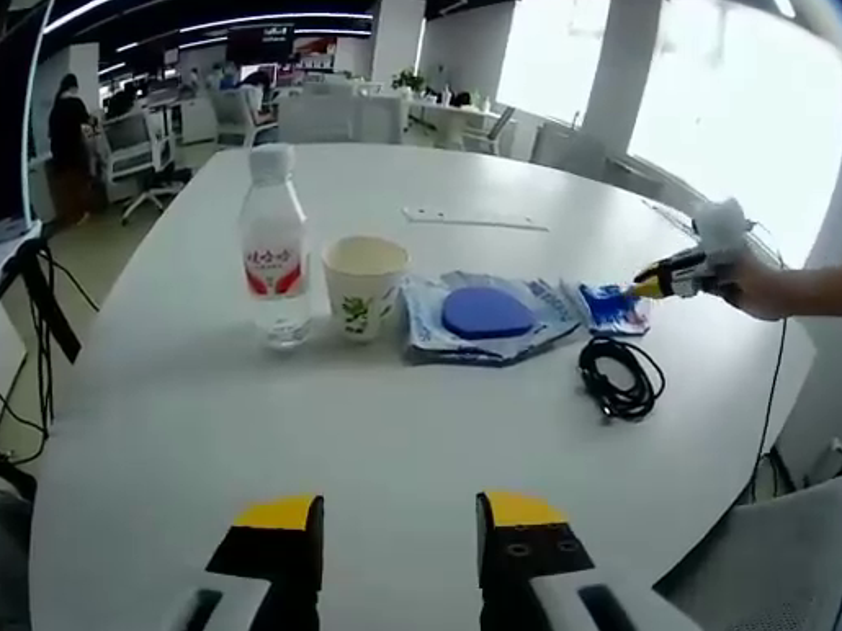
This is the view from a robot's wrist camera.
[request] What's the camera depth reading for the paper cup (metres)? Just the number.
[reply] 0.316
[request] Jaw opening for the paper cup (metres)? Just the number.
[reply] 0.060
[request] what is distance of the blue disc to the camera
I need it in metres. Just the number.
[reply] 0.358
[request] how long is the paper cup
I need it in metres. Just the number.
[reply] 0.097
